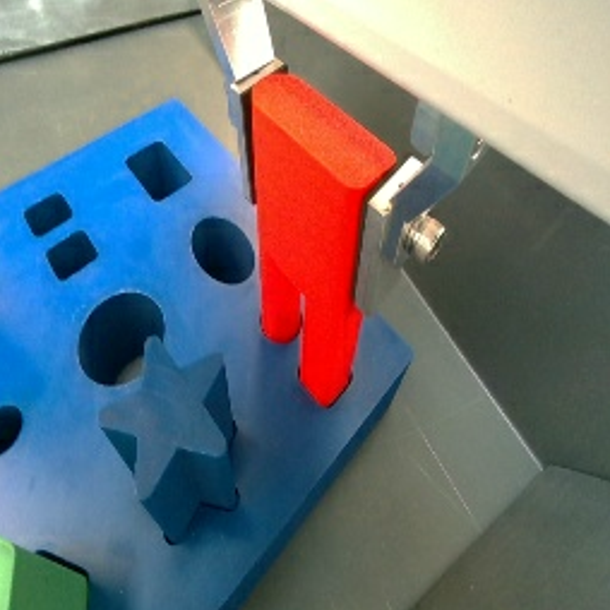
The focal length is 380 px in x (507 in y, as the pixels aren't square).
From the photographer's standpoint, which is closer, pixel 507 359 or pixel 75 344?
pixel 75 344

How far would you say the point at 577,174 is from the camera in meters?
0.063

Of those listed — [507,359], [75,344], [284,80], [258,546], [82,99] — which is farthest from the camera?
[82,99]

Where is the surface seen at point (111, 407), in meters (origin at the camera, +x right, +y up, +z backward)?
(-0.064, -0.025, -0.122)

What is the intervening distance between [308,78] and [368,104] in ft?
0.267

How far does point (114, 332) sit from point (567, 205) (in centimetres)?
25.5

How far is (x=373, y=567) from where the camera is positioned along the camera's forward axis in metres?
0.197

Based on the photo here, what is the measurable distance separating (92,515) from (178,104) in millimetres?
222

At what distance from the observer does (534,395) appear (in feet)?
0.743

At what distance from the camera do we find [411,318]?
271 millimetres

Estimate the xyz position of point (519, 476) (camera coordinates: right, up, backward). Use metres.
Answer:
(0.129, -0.077, -0.225)

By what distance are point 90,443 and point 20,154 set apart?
0.256 metres

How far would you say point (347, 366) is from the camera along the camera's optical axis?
0.549 feet

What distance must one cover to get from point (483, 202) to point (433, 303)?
64 mm

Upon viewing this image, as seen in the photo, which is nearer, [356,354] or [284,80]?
[284,80]

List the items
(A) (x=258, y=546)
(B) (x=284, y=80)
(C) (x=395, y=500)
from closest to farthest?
(B) (x=284, y=80), (A) (x=258, y=546), (C) (x=395, y=500)

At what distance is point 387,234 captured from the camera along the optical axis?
0.104 metres

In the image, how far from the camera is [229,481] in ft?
0.443

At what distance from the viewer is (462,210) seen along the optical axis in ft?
0.809

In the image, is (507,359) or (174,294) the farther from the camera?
(507,359)

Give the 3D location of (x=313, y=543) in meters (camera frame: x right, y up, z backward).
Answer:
(0.004, -0.096, -0.200)

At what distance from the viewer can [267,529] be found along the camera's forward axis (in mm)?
156

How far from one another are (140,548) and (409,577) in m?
0.134
